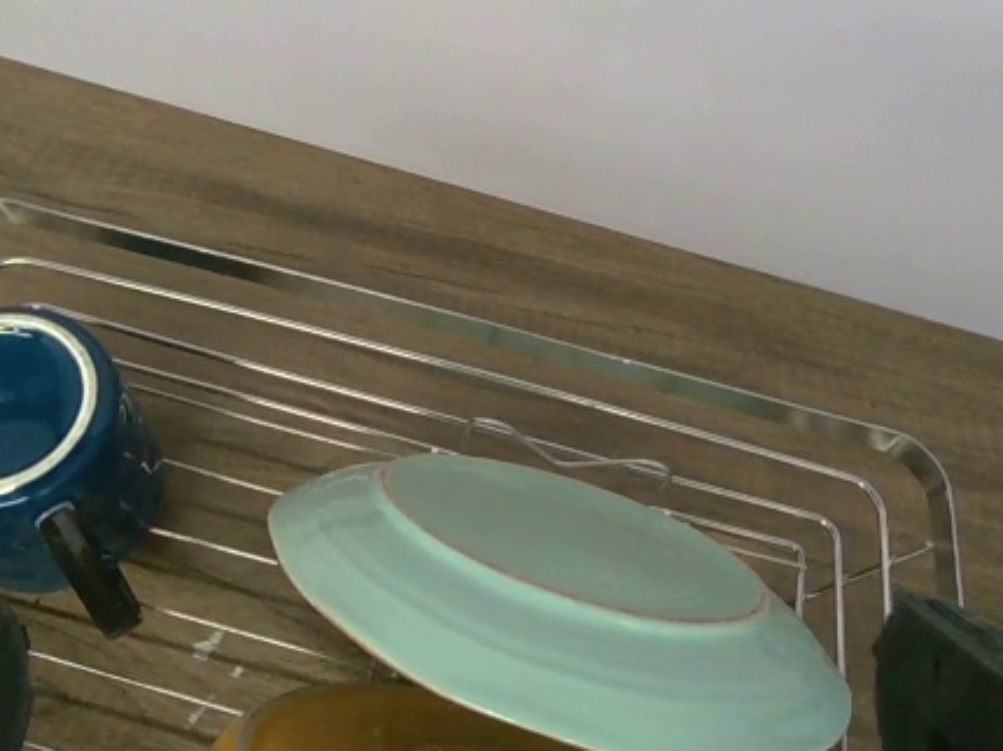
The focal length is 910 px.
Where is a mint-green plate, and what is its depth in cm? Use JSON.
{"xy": [530, 595], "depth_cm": 24.6}
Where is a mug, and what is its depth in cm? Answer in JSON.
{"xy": [12, 439], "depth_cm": 30.7}
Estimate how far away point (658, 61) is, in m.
0.438
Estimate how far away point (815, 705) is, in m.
0.257
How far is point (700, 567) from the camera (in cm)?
30.4
